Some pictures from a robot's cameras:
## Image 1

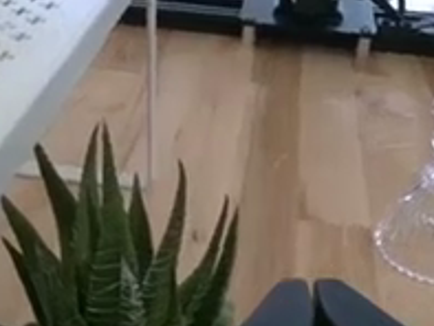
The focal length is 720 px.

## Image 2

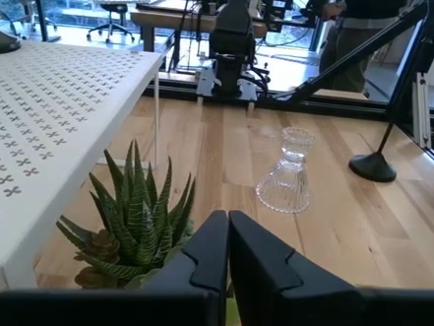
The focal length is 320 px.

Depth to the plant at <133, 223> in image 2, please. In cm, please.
That's 21.1 cm.
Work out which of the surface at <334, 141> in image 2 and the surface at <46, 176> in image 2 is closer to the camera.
It's the surface at <46, 176> in image 2.
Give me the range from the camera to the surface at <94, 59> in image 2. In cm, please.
Depth: 33.8 cm.
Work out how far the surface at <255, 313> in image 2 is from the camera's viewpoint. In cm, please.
The surface at <255, 313> in image 2 sits about 7.3 cm away.
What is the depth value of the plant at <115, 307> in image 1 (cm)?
Its depth is about 21.3 cm.
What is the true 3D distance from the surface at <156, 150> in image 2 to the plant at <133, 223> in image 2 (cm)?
29.6 cm or so.
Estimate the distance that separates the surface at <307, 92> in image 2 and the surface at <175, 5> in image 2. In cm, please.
It's about 163.0 cm.
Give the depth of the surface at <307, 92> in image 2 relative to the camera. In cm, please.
Roughly 73.7 cm from the viewpoint.
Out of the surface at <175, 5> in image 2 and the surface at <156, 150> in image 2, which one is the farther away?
The surface at <175, 5> in image 2, I'd say.
